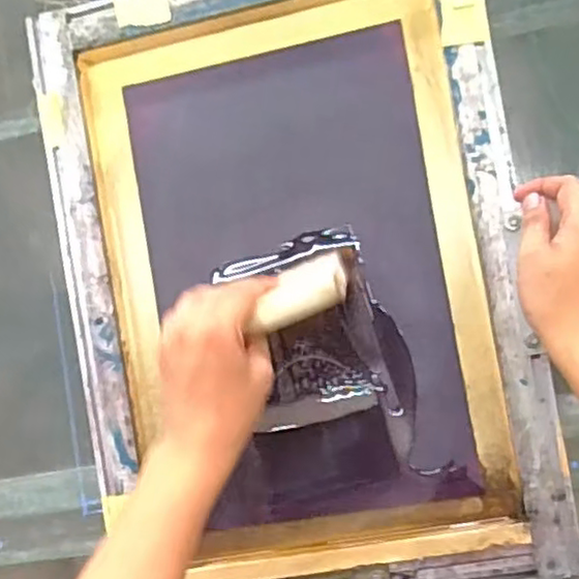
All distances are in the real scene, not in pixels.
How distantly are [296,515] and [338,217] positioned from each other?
267mm

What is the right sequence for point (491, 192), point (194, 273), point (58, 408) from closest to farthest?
point (491, 192), point (194, 273), point (58, 408)

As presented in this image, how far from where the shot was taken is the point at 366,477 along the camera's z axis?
1.926ft

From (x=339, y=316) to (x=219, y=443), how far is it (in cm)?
18.8

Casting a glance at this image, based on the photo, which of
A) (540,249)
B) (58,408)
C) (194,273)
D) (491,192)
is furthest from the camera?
(58,408)

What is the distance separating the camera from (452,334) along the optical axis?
1.906 feet

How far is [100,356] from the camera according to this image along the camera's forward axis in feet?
2.033

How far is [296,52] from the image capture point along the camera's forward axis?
63.7 cm

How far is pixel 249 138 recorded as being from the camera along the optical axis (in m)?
0.638

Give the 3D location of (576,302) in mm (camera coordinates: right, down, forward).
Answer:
(199, 9, 464)

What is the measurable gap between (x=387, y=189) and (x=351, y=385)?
17.3cm

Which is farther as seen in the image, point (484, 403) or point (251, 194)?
point (251, 194)

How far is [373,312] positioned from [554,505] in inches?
8.63

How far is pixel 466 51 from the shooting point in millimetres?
577

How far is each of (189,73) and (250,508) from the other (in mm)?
390

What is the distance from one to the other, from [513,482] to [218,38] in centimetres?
45.7

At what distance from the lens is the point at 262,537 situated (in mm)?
592

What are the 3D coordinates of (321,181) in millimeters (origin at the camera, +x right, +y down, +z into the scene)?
(29, -93, 625)

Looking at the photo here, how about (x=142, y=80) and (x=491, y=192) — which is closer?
(x=491, y=192)

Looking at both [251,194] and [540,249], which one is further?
[251,194]

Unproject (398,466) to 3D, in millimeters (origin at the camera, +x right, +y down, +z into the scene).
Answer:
(95, 155, 581)

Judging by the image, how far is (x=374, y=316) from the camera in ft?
1.952

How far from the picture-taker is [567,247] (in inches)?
18.62
